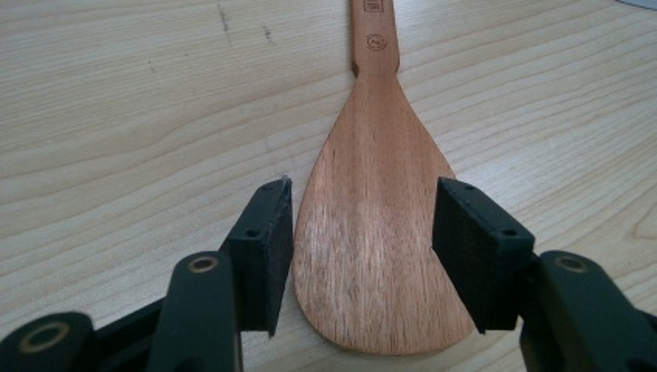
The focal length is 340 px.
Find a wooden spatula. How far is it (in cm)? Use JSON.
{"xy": [380, 301], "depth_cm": 12.3}
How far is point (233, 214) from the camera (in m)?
0.14
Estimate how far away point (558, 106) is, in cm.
17.7
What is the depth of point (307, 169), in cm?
15.4
